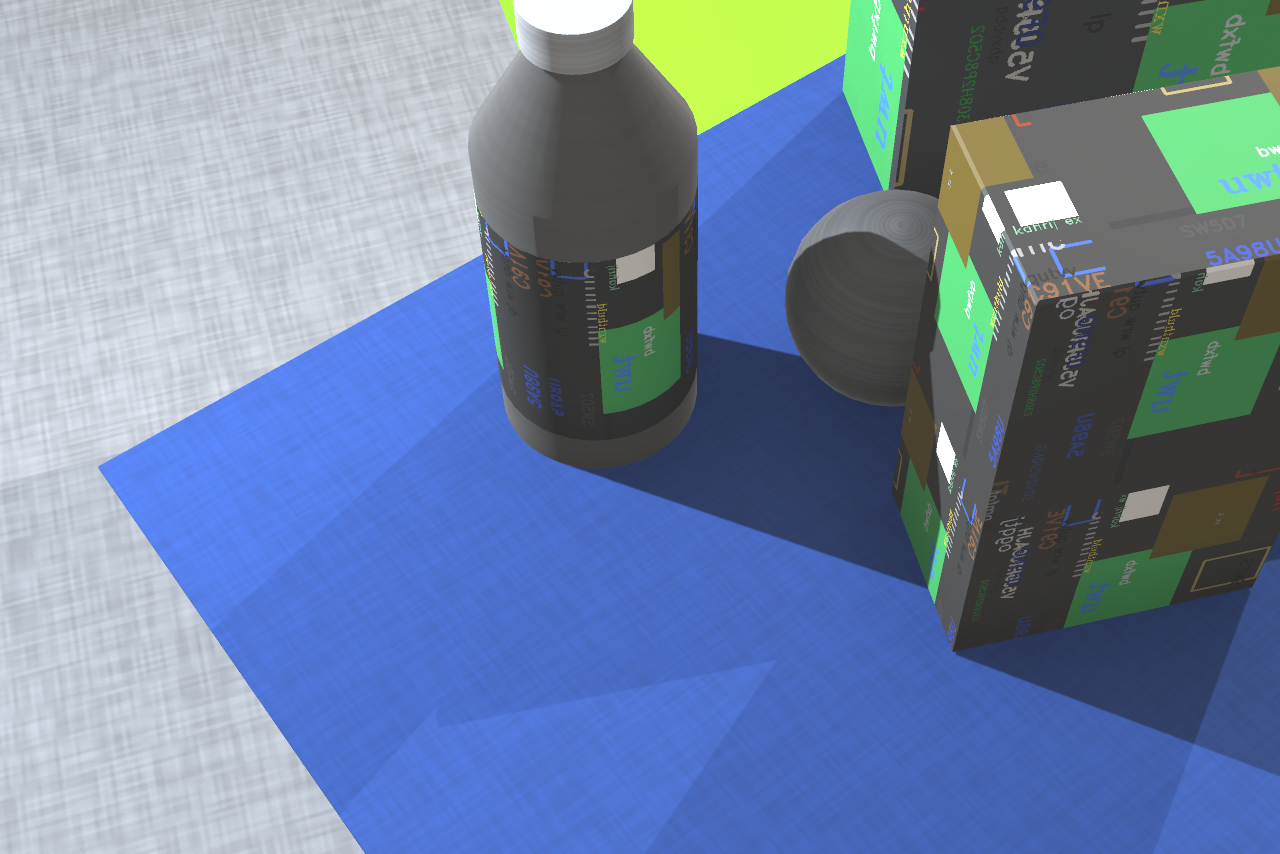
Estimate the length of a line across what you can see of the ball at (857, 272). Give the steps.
Actual size ≈ 6.0 cm
Edge pixels: (838, 391), (870, 193)
Size in the image = sqrt((870 - 838)^2 + (391 - 193)^2) = 201 px
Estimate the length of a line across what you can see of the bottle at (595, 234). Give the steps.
Actual size ≈ 6.0 cm
Edge pixels: (480, 234), (697, 234)
Size in the image = 697 - 480 = 217 px
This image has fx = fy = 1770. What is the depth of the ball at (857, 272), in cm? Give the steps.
Distance = focal length * actual size / size in the image = 1770 * 6.0 / 201 = 52.8 cm
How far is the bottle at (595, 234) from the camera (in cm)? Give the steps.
Distance = focal length * actual size / size in the image = 1770 * 6.0 / 217 = 48.9 cm
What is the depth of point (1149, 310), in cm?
39.8
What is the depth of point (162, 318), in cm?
145.3
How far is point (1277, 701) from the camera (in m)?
0.500
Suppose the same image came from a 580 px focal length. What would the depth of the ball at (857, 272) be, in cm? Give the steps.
Distance = focal length * actual size / size in the image = 580 * 6.0 / 201 = 17.3 cm
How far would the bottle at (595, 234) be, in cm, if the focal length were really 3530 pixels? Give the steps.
Distance = focal length * actual size / size in the image = 3530 * 6.0 / 217 = 97.6 cm
